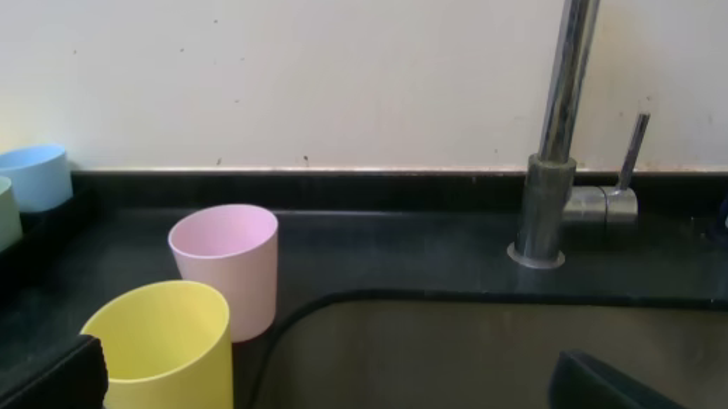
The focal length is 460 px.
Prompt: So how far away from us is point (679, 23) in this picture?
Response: Roughly 43.5 cm

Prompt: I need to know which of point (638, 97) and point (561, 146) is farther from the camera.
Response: Point (638, 97)

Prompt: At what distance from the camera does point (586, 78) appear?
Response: Roughly 45.8 cm

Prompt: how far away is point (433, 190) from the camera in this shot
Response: Roughly 49.3 cm

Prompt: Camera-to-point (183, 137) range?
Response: Roughly 49.5 cm

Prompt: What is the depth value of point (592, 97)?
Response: Roughly 46.6 cm

